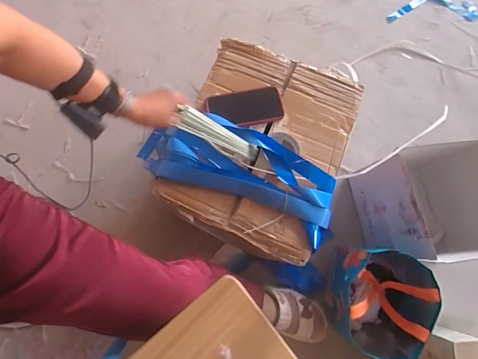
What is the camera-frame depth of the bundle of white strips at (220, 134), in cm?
62.2
